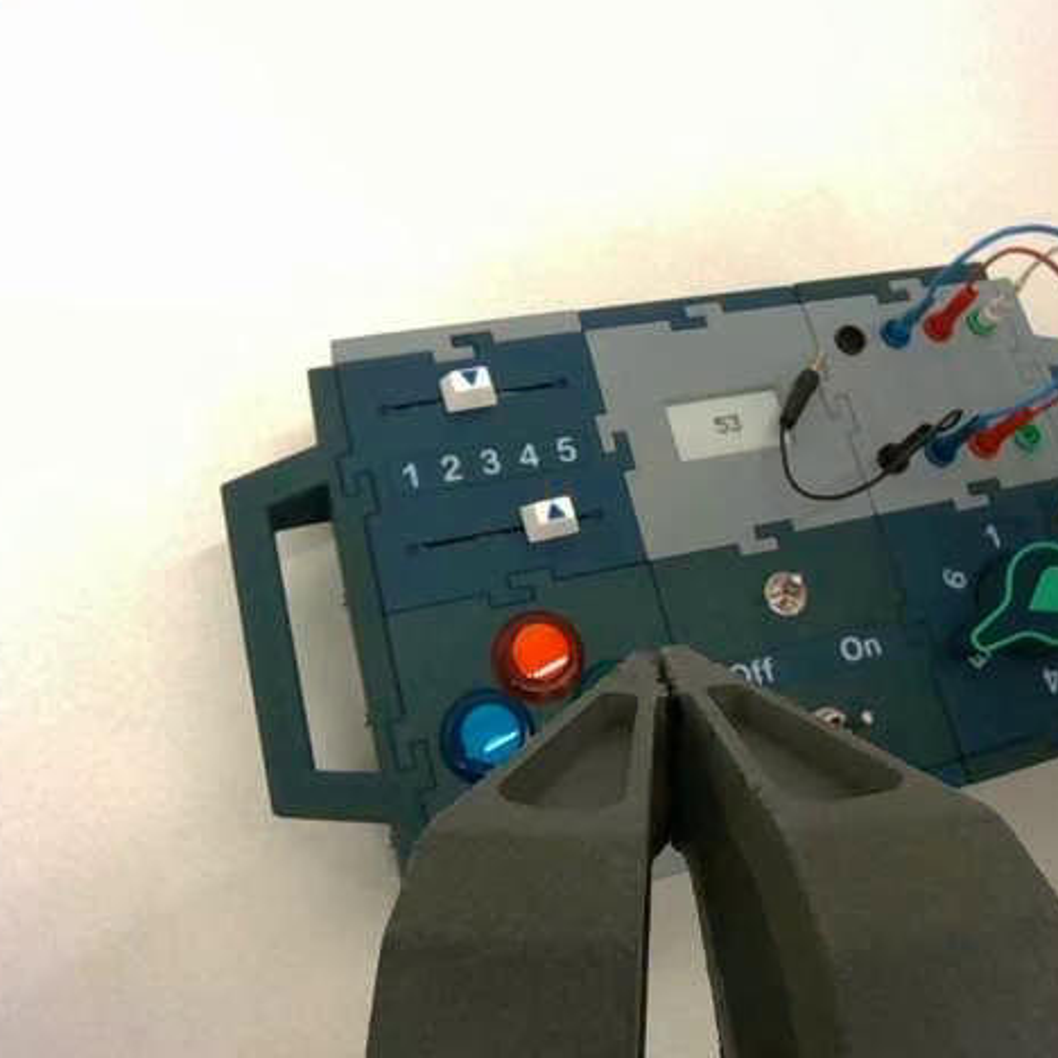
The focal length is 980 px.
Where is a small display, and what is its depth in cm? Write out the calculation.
Position in the image: (726, 428)
Opposite edges: (673, 433), (776, 418)
Apparent size = sqrt((776 - 673)^2 + (433 - 418)^2) = 104 px
True size ≈ 4.5 cm
Depth = focal length * true size / apparent size = 980 * 4.5 / 104 = 42.4 cm
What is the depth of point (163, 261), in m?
0.46
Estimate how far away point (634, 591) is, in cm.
36.6
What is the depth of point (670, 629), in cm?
36.4
